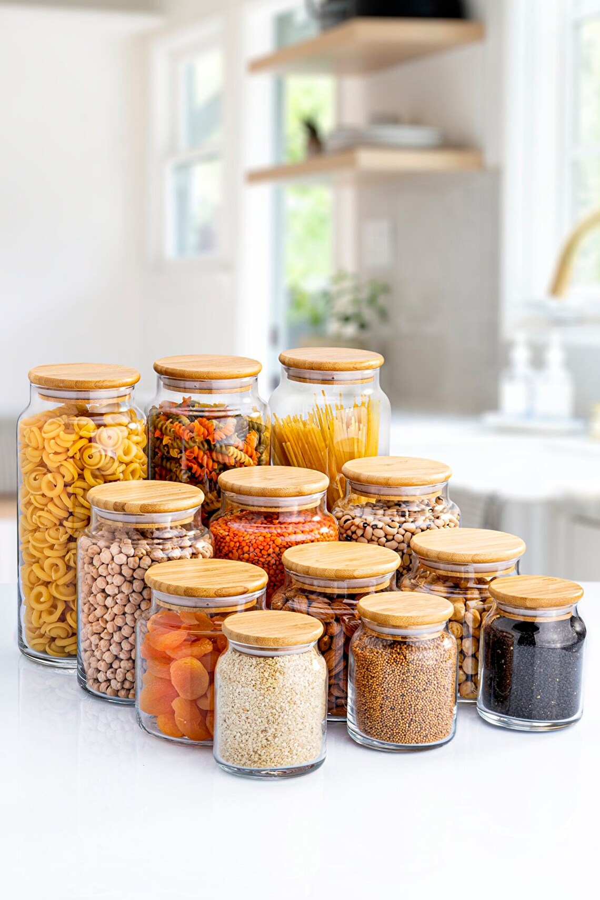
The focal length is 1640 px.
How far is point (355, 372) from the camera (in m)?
1.445
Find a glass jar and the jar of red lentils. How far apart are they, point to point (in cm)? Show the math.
Glass jar: at (58, 488), depth ~ 137.5 cm
Jar of red lentils: at (270, 516), depth ~ 135.8 cm
Offset across the image ~ 18.0 cm
Depth offset = 137.5 - 135.8 = 1.7 cm
Total distance = sqrt(offset across the image**2 + depth offset**2) = sqrt(18.0**2 + 1.7**2) = 18.1 cm
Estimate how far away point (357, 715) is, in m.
1.252
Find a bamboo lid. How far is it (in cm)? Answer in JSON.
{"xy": [206, 578], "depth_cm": 124.5}
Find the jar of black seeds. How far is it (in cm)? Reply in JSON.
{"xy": [532, 655], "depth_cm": 126.2}
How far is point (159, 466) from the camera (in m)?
1.439
